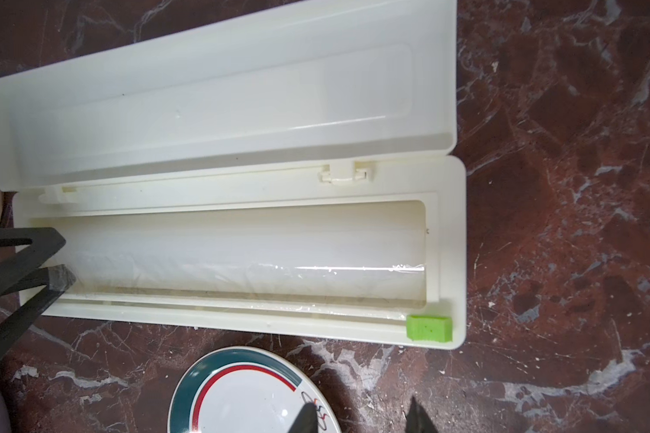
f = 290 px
> Is the horizontal gap from the green slider to the right edge bigger than half the image width?
no
> Pushing it toward the image centre, which direction does the green slider go: right or left?
left
> Going by the picture, should the open cream dispenser box @ (224, 100) be shifted left or right to make it less off-centre?
right
